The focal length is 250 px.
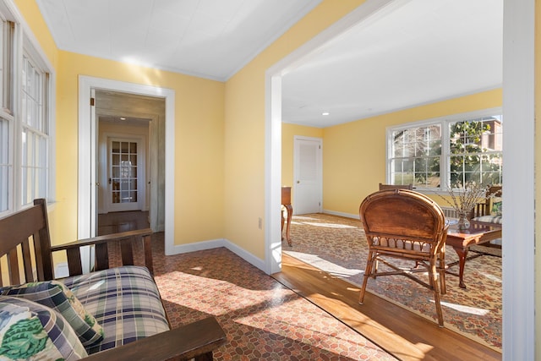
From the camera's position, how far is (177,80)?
10.9 ft

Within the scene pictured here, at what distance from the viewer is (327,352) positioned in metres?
1.48

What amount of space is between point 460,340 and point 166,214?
10.2 feet

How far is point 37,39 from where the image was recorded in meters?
2.06

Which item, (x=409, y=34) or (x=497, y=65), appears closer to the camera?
(x=409, y=34)

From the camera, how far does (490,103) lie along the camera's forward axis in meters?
3.95

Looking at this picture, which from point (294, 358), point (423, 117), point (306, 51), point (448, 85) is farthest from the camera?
point (423, 117)

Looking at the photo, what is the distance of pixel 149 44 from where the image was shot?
106 inches

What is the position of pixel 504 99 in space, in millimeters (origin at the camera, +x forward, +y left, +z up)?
(1049, -977, 339)

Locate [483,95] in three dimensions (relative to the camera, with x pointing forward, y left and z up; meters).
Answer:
(4.04, -3.42, 1.38)

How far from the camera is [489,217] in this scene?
3318 mm

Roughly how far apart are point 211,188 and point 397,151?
4.10m

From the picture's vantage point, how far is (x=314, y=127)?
698cm

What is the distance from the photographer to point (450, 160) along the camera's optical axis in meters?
4.55

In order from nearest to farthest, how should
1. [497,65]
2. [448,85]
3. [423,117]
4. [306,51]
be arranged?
1. [306,51]
2. [497,65]
3. [448,85]
4. [423,117]

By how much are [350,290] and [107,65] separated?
142 inches

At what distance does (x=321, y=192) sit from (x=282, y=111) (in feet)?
9.14

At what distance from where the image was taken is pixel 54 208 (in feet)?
8.41

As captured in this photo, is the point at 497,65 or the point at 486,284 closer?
the point at 486,284

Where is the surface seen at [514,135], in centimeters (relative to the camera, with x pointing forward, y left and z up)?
(102, -99, 18)

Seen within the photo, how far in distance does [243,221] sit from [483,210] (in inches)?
138

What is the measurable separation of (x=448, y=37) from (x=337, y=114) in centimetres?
317

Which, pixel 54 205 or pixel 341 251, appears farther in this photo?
pixel 341 251
